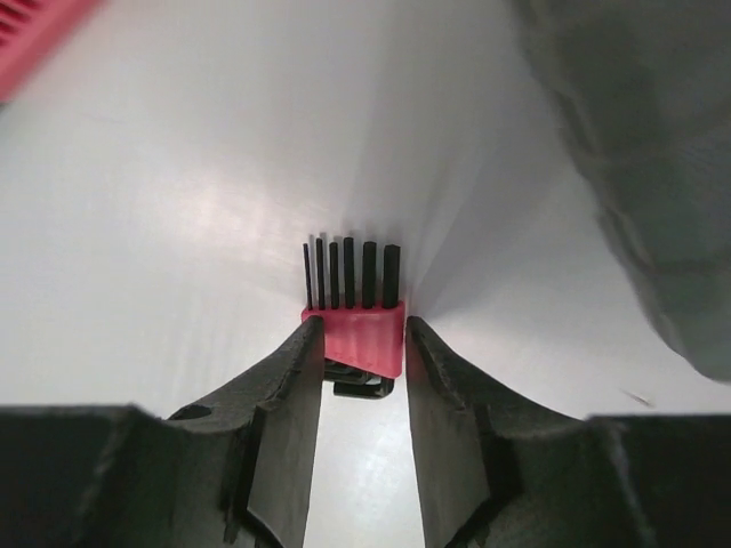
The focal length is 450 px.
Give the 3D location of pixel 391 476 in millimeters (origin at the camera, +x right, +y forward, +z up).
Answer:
(10, 194, -89)

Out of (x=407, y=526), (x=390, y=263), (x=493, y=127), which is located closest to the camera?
(x=493, y=127)

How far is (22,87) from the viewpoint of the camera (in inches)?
5.24

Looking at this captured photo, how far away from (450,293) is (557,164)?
0.051 meters

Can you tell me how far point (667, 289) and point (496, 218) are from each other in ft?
0.174

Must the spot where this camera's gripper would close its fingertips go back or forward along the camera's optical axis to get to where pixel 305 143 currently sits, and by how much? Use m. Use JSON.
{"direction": "back", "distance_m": 0.019}

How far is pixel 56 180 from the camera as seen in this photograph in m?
0.147

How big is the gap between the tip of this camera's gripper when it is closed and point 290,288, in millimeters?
28

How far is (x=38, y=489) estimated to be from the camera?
0.100 ft

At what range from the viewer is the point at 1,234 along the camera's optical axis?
161 mm

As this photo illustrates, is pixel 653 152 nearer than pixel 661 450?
No

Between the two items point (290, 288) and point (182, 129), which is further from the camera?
point (290, 288)

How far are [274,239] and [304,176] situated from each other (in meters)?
0.024

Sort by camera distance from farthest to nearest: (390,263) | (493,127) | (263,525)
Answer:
(390,263)
(493,127)
(263,525)

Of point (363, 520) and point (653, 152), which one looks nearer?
point (653, 152)

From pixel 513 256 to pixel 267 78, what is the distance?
8.9 centimetres

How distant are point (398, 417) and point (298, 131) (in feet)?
0.373

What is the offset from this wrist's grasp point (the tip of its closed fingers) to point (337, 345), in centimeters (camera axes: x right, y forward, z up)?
(-0.9, 0.5, -0.8)

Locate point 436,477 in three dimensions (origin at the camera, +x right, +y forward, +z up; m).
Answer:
(0.012, 0.081, -0.037)

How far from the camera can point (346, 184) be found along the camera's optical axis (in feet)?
0.443

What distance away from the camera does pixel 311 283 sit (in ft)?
0.500

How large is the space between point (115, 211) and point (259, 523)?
125 millimetres

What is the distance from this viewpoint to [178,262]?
156 millimetres

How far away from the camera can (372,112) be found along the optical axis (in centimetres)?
12.4

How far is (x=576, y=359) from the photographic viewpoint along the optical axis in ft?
0.503

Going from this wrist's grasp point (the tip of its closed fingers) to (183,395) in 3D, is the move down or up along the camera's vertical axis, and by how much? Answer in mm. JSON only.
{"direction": "down", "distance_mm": 35}

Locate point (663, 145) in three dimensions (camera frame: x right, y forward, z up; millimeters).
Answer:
(51, 76, 22)
